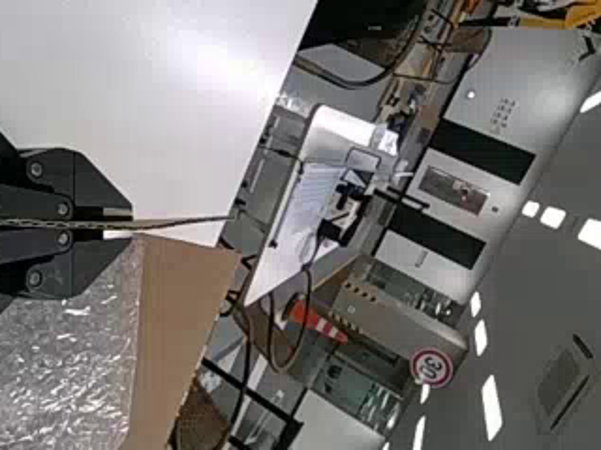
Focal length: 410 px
Farther one, the spot at pixel (566,340) or the spot at pixel (586,92)? -> The spot at pixel (586,92)
depth of the spot at pixel (538,327) -> 4.84 metres
Work out how much farther the spot at pixel (252,270) lies from the camera than the spot at pixel (113,72) does. -> 0.81 metres
Does the camera see the spot at pixel (211,229) from a shorter distance than the spot at pixel (387,344)? -> Yes
I'm wondering how far the spot at pixel (586,92) is from the spot at pixel (387,344). -> 6.33 metres
